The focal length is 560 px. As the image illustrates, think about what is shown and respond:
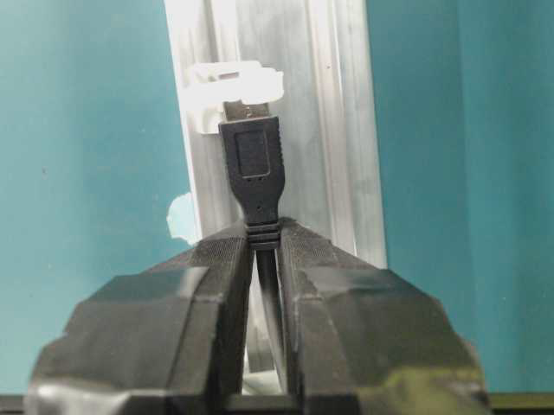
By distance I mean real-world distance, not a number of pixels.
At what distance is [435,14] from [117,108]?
11.8cm

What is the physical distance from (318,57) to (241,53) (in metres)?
0.03

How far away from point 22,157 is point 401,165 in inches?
5.24

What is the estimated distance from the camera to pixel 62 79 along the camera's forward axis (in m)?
0.18

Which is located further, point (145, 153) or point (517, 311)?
point (517, 311)

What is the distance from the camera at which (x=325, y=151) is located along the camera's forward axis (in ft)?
0.61

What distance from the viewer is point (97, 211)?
0.19 meters

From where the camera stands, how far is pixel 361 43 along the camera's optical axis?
0.18m

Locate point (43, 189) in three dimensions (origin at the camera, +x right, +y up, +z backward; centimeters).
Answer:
(-7.7, 0.9, -18.9)

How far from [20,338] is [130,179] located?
0.07m

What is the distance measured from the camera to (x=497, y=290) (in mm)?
223

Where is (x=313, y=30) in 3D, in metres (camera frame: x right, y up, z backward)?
(0.013, 0.060, -0.184)

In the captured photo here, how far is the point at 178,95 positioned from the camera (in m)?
0.19

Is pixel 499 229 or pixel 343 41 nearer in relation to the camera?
pixel 343 41

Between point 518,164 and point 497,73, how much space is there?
0.04 m

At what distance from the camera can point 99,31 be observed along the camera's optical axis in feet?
0.60

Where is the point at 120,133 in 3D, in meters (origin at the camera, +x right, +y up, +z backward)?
(-0.052, 0.028, -0.191)

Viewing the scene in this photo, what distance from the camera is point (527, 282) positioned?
0.23m

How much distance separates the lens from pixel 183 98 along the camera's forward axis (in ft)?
0.61

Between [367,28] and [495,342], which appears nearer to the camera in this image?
[367,28]

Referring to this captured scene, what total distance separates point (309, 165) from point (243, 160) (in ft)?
0.14
